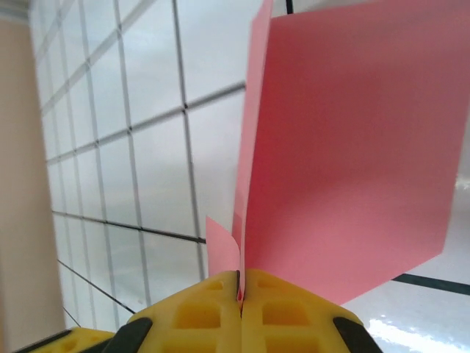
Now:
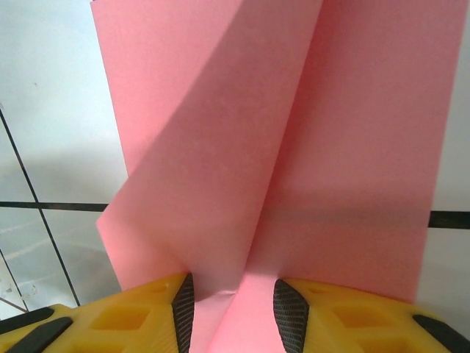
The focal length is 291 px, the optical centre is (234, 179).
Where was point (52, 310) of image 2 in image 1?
on the gripper
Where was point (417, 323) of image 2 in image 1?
on the gripper
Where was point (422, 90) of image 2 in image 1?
out of view
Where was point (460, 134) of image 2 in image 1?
out of view
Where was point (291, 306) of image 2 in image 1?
on the gripper
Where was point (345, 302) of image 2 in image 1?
on the gripper
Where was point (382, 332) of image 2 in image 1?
on the gripper
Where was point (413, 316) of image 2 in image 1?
on the gripper
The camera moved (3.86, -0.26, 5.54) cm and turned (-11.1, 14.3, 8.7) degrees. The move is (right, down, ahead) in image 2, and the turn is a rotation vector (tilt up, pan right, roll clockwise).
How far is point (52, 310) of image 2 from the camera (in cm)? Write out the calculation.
Match in image 1: it moves with the camera, so can't triangulate
Estimated depth ~ 10.8 cm
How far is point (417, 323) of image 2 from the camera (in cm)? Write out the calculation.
Match in image 1: it moves with the camera, so can't triangulate
Estimated depth ~ 6.0 cm
